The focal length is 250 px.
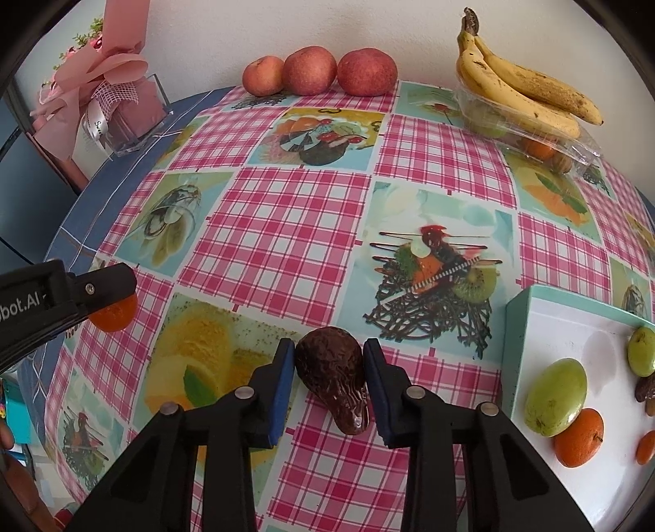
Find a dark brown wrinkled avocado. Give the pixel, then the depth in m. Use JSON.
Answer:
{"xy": [332, 377], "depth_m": 0.103}

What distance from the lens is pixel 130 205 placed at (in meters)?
0.230

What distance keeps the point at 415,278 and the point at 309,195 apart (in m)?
0.100

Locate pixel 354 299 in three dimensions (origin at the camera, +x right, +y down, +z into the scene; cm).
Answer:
(1.6, 1.1, 14.8)

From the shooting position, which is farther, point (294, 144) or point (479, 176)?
point (294, 144)

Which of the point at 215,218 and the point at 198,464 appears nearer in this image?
the point at 198,464

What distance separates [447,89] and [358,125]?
0.641 feet

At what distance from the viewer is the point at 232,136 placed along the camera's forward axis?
0.240 meters

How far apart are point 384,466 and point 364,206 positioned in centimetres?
16.8

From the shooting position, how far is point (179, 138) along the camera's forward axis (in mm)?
274

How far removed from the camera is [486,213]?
15.8 cm

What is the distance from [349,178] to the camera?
0.609ft

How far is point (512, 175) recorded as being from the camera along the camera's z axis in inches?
6.68

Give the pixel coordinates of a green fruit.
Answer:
(554,396)

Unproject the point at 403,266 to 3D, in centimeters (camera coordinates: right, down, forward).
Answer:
(4.8, -0.9, 15.3)

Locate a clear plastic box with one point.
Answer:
(532, 139)

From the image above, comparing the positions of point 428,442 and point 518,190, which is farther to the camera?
point 518,190

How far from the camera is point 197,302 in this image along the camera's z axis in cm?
16.1

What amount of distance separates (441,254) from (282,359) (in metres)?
0.119

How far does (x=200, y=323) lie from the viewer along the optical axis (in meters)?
0.154
